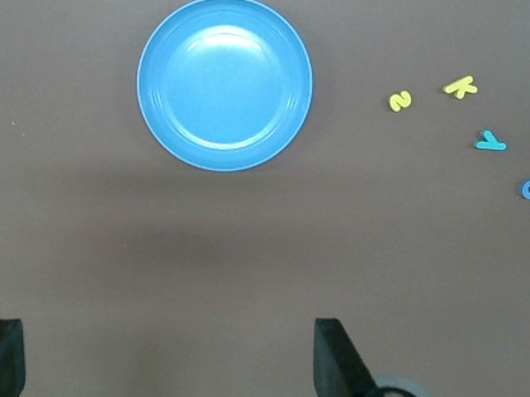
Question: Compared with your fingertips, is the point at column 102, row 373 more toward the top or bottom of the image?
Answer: bottom

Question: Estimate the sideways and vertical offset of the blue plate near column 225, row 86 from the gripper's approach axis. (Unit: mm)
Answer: 36 mm right, 92 mm up

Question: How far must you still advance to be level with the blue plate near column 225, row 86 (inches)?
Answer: 16.3 in

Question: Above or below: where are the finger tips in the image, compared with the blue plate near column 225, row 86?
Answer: below

